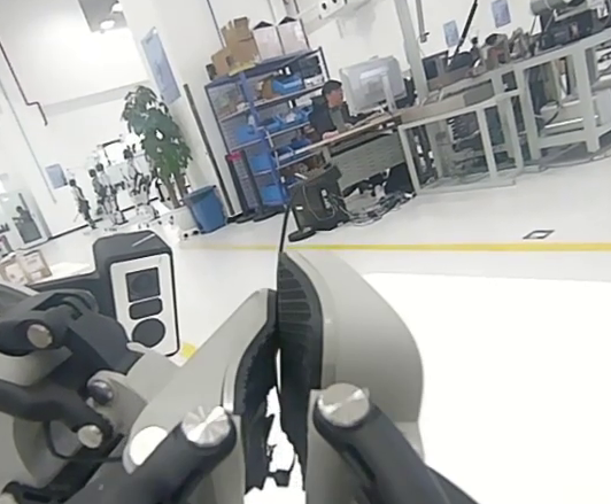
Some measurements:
Who's closer to the camera, the spot at pixel 431,144 or the spot at pixel 457,242?
(1) the spot at pixel 457,242
(2) the spot at pixel 431,144
(1)
What is the depth value of the spot at pixel 284,164?
(1) 4.75 m
(2) 10.10 m
(1)
Checking: how far is the spot at pixel 330,481 from my camera right now?
(1) 0.17 m
(2) 0.08 m
(2)
Distance of the spot at pixel 341,23 from the lens?
(1) 13.04 m
(2) 6.38 m
(2)
